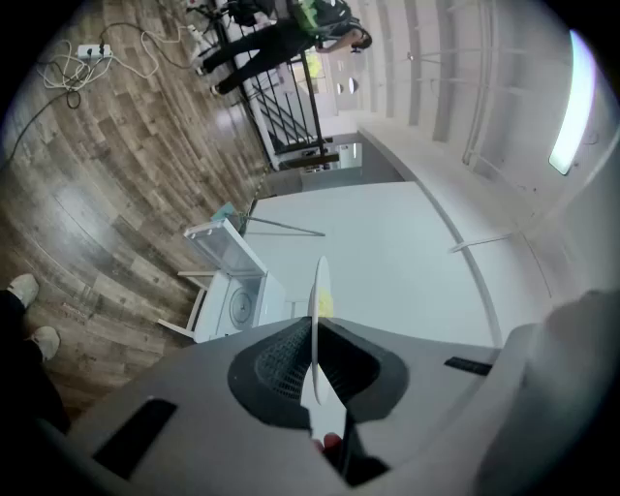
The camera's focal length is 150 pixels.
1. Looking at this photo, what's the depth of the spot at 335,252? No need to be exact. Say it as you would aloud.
four feet
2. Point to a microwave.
232,292
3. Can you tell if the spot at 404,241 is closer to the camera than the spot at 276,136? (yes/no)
yes
